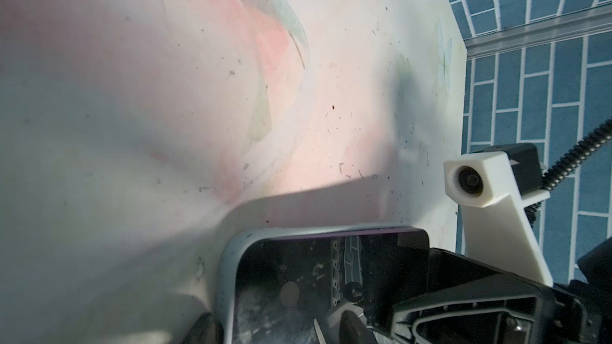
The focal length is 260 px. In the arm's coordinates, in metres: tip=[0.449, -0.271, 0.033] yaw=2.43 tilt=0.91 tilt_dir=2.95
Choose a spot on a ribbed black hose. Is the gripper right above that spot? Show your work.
Ribbed black hose: pixel (556, 170)
Where the gripper would land: (262, 318)
Error right in the picture: about 0.151 m
Error up in the picture: about 0.050 m
Picture right, in the arm's axes = (cos(yaw), sin(yaw)) = (cos(2.43), sin(2.43)) = (-0.757, 0.653)
Picture up, in the arm's axes = (-sin(yaw), cos(yaw)) = (-0.653, -0.757)
Move = error right * picture right + error up * picture up = 0.151 * (-0.757, 0.653) + 0.050 * (-0.653, -0.757) = (-0.147, 0.061) m
New position = tip + move = (0.449, -0.271) + (-0.147, 0.061) = (0.302, -0.210) m
Length of the move = sqrt((-0.147)^2 + 0.061^2) = 0.159 m
Lined up (within 0.02 m)? 0.159 >= 0.02, so no
